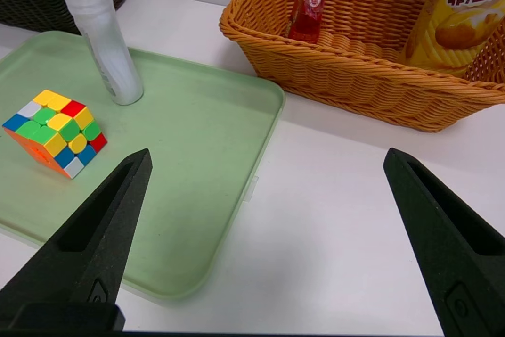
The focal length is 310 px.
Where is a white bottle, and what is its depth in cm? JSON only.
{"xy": [94, 14], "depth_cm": 29.9}
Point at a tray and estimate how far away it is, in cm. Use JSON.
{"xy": [203, 117], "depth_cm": 36.3}
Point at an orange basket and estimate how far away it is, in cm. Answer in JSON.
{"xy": [343, 72], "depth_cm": 29.4}
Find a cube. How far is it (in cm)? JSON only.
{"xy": [52, 126], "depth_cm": 27.5}
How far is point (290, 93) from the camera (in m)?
0.386
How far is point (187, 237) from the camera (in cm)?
27.6
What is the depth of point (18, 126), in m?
0.276
